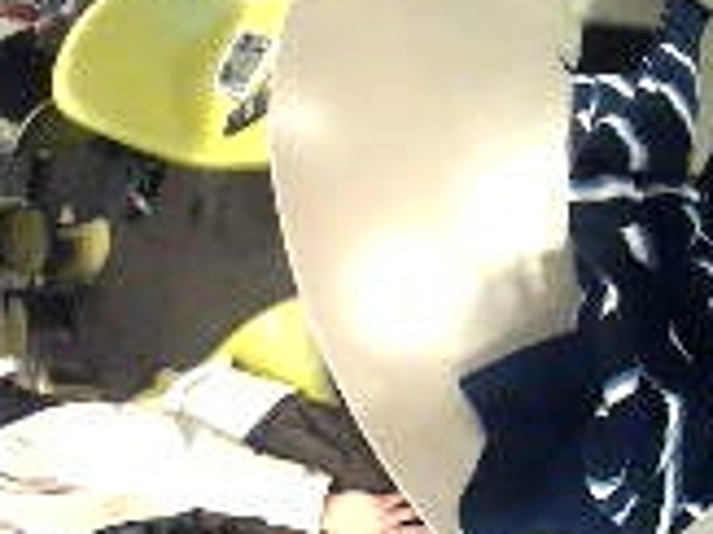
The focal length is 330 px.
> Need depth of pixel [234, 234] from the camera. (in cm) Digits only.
142.8
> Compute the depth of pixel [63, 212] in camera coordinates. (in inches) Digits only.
105.8
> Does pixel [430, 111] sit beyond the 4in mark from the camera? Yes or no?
yes
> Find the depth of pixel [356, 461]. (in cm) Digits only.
41.0
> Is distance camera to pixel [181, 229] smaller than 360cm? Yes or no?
yes
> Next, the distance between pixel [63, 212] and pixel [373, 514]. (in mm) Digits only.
3887
